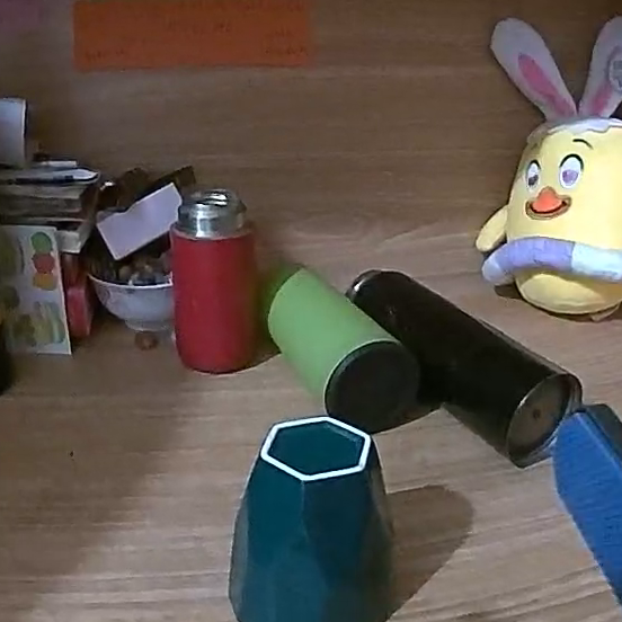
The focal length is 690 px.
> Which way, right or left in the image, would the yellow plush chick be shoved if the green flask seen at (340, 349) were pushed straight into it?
right
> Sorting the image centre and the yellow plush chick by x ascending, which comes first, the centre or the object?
the centre
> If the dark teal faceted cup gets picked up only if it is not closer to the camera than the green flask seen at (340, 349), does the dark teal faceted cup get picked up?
no
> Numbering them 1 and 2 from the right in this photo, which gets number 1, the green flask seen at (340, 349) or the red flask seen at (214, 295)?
the green flask
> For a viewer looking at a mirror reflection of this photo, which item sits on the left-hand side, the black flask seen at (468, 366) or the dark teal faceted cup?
the black flask
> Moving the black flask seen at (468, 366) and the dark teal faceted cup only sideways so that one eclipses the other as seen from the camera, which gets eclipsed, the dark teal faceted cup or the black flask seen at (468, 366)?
the black flask
